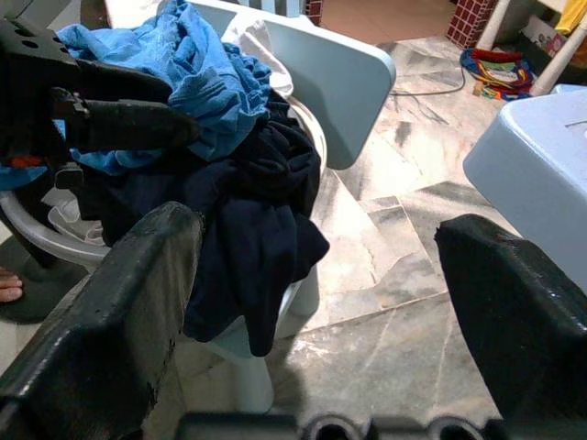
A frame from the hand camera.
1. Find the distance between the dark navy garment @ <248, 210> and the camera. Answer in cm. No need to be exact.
30 centimetres or so.
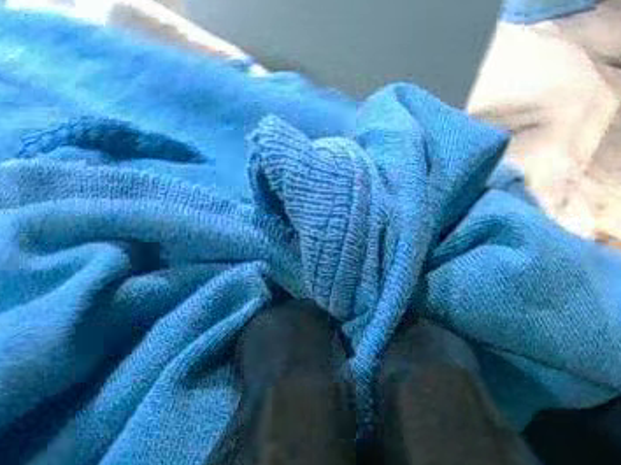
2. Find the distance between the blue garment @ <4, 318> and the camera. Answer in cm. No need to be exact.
9 centimetres or so.
